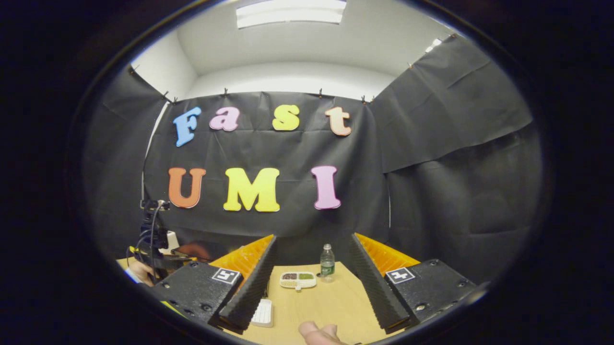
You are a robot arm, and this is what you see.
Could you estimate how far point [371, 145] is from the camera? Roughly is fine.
The camera is 1.05 m from point [371, 145].
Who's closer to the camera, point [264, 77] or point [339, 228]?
Point [339, 228] is closer.
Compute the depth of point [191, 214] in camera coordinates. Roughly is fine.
About 0.73 m from the camera.
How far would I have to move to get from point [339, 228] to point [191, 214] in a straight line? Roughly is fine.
That's roughly 0.95 m.
